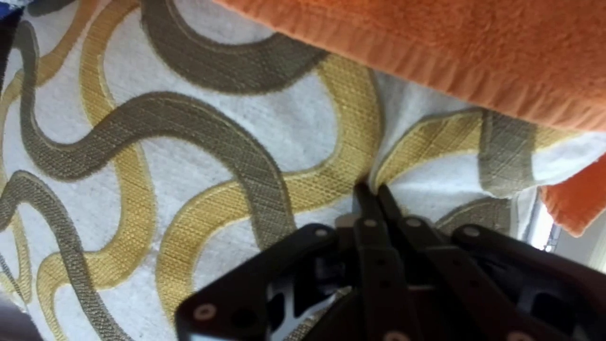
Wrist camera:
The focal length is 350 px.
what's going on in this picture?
a black gripper is pinching a white fabric item with wavy yellow and brownish-grey bands, next to some orange fuzzy cloth.
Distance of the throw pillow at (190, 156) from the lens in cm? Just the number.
17.1
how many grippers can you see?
there's one gripper.
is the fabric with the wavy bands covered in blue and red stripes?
no, the bands are yellow and brownish-grey
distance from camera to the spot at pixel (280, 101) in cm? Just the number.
15.3
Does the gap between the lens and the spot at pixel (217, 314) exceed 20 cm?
nope
